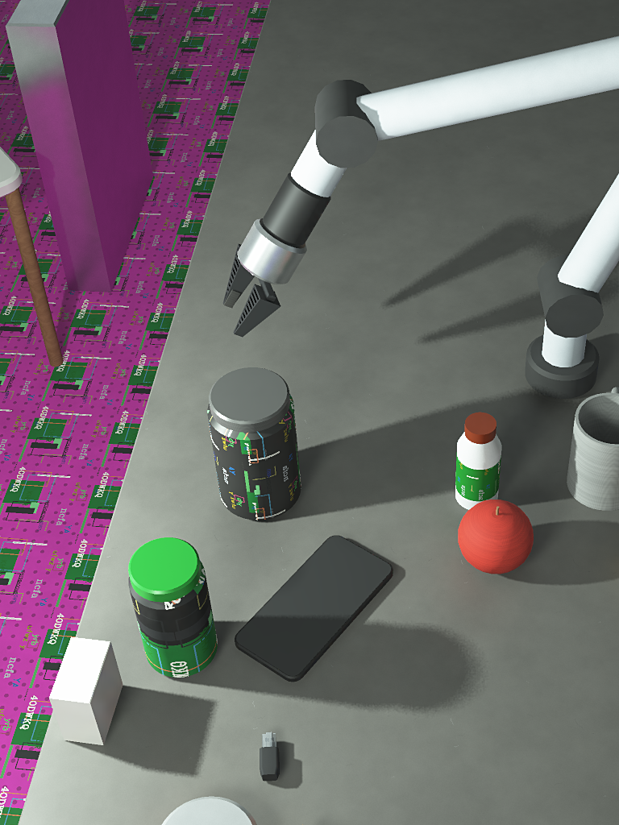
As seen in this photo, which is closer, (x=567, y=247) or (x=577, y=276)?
(x=577, y=276)

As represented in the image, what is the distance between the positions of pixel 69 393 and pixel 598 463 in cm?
154.0

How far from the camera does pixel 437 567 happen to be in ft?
4.13

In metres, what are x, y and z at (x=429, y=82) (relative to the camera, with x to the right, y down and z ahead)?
(0.112, -0.309, 1.222)

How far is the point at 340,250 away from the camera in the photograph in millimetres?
1608

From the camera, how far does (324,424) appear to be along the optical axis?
140.0 cm

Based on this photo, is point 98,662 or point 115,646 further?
point 115,646

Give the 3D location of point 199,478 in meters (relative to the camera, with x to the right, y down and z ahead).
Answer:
(-0.114, 0.068, 1.356)

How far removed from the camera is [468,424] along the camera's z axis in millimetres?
1245

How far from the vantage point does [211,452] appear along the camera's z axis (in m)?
1.38

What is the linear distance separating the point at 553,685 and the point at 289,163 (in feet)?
2.80

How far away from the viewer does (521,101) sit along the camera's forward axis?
3.921 ft

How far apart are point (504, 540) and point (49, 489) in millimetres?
1381

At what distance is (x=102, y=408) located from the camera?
8.398 ft

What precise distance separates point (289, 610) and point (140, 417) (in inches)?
53.58

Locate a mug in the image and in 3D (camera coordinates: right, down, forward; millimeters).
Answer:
(595, 456), at (273, 42, 1248)

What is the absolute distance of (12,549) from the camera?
232.0cm

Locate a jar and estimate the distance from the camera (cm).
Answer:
(172, 607), 110.6 cm
